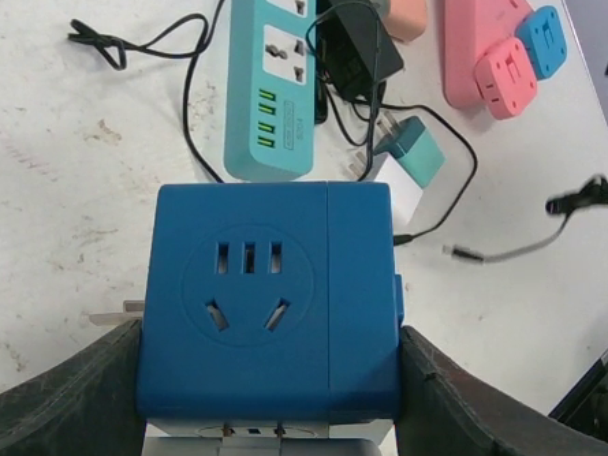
relative to the camera, is the blue cube socket at (272, 316) farther or closer than the teal power strip at (268, 148)? Answer in JSON. -> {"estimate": "closer"}
Is the gripper opening of 100 mm wide enough to fit around the blue cube socket at (272, 316)? Answer in JSON. -> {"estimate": true}
On the screen, to get to the teal power strip at (268, 148), which vertical direction does the blue cube socket at (272, 316) need to take? Answer in JSON. -> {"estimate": "up"}
